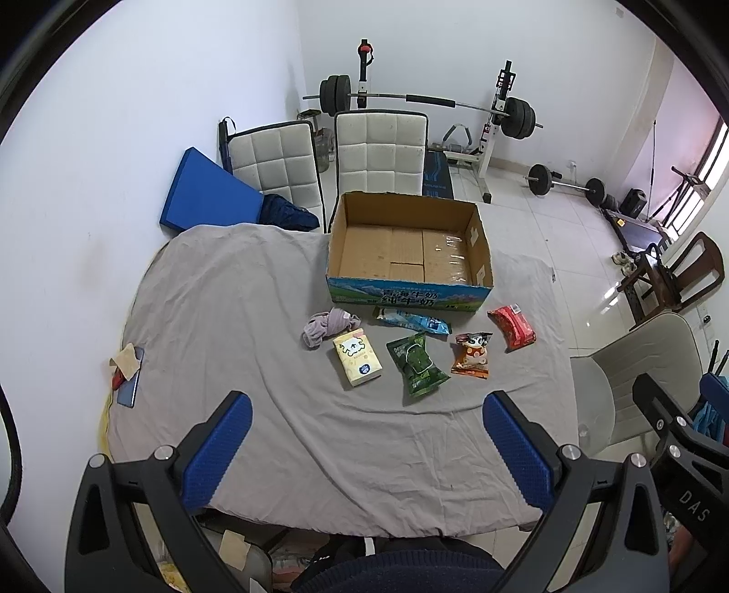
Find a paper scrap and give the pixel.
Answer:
(128, 370)

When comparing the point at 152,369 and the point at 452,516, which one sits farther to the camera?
the point at 152,369

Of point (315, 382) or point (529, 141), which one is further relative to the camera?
point (529, 141)

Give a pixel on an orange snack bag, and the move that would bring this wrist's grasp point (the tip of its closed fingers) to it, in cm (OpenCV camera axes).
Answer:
(472, 356), offset (20.4, 5.7, 38.6)

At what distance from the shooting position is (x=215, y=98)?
2.382ft

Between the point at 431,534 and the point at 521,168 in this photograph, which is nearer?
the point at 431,534

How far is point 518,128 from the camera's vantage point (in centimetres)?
138.2

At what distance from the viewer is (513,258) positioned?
670mm

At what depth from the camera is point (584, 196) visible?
6.773 feet

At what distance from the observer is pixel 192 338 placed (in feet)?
1.777

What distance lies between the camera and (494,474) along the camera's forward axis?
0.425 meters

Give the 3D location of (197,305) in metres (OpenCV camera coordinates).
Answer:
(-0.409, -0.010, 0.579)

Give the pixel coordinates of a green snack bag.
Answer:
[416,365]

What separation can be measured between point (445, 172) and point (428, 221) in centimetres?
132.0

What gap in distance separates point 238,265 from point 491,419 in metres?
0.672

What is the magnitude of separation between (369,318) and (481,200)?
1.747 m

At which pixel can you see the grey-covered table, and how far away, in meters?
(228, 319), 0.568 meters

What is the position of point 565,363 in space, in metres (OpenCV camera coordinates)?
(0.468, 0.127, 0.534)

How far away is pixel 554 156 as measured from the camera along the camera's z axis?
1861 mm

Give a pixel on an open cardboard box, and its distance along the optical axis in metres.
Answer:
[410,247], 0.675 metres

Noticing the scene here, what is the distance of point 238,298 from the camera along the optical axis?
59.5cm

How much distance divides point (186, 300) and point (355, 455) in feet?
1.725

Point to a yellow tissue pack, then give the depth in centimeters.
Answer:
(358, 358), 50.7 centimeters
